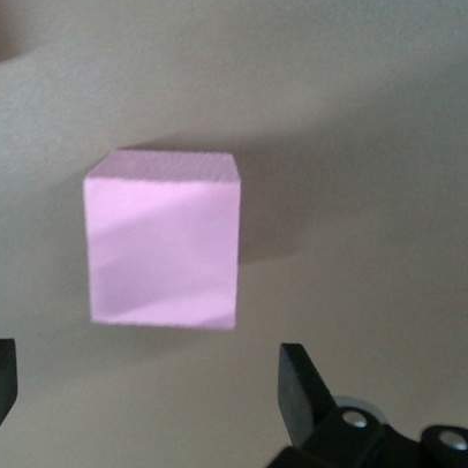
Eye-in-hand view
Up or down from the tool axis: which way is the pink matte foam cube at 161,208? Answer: up
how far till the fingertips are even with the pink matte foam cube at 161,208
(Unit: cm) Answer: 1.2 centimeters
